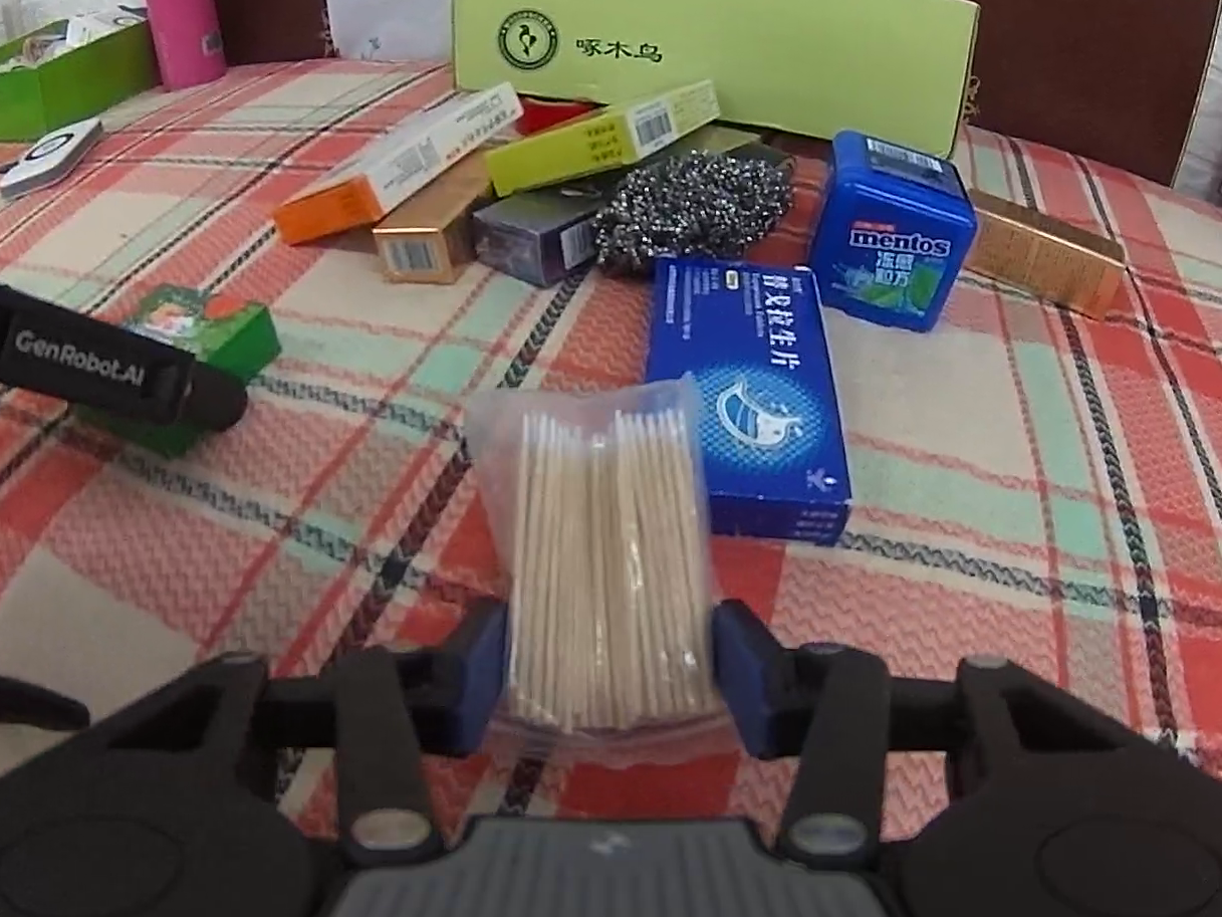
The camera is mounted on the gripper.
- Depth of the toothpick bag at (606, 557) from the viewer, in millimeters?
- 144mm
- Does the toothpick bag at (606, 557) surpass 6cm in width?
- No
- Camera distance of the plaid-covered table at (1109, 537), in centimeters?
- 19.1cm
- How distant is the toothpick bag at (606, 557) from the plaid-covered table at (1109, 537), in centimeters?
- 16.1cm
